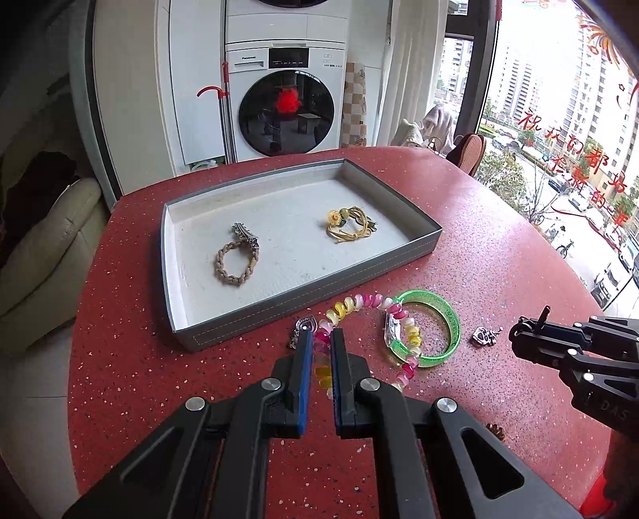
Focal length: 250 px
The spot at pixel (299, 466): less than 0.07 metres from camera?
Nope.
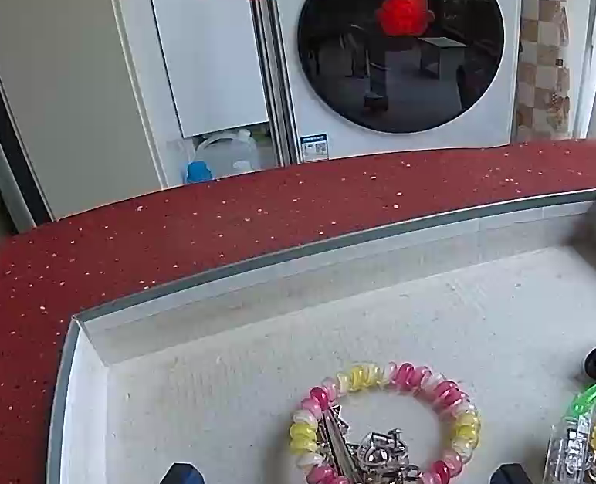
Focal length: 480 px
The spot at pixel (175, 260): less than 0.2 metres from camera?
Nope.
